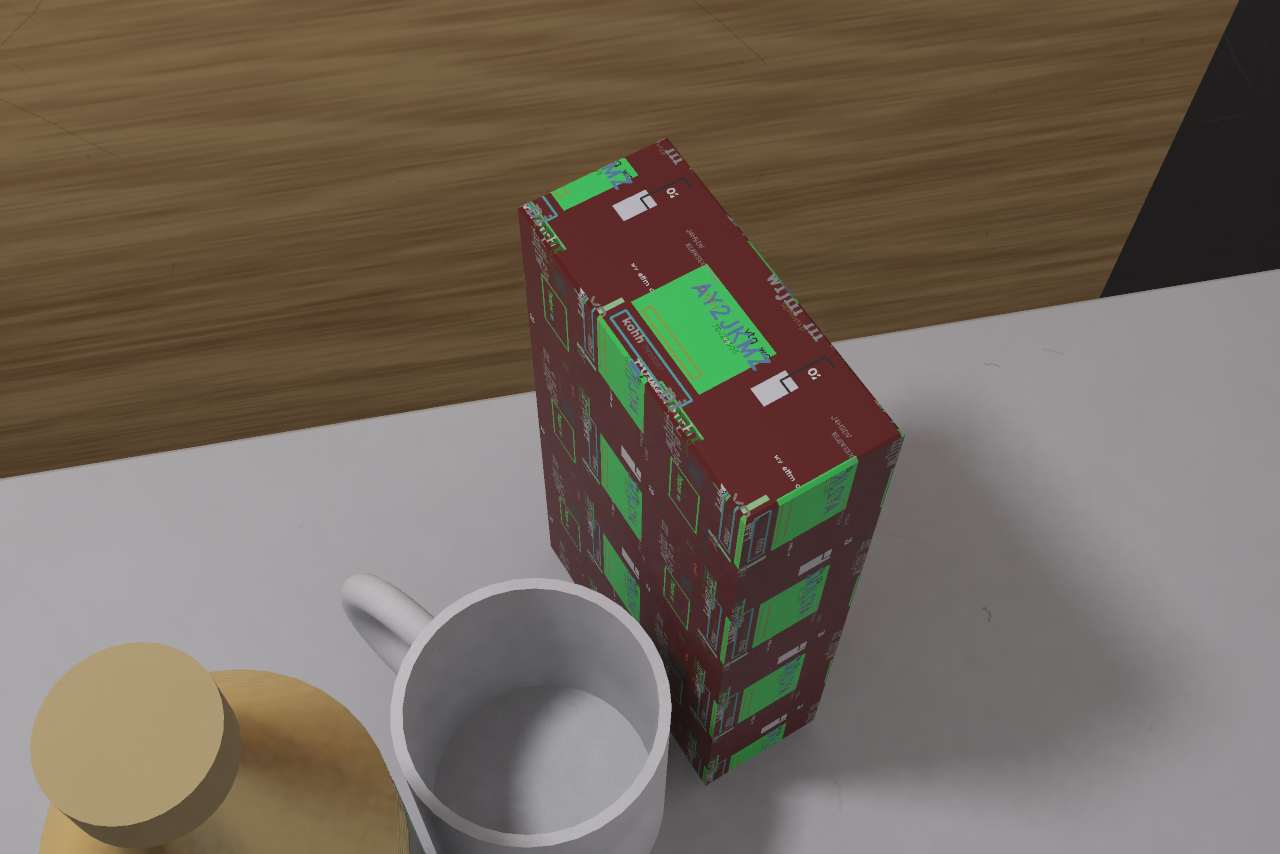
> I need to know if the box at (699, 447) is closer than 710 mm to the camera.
yep
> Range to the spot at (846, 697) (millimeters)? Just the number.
464
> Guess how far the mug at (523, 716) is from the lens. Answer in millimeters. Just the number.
456
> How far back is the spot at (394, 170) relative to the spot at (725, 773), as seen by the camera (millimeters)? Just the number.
216
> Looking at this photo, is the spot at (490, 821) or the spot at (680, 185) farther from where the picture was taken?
spot at (490, 821)
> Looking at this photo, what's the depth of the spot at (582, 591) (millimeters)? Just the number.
399
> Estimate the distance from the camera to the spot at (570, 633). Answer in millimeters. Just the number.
422
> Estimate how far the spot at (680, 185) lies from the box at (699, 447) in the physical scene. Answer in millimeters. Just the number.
66
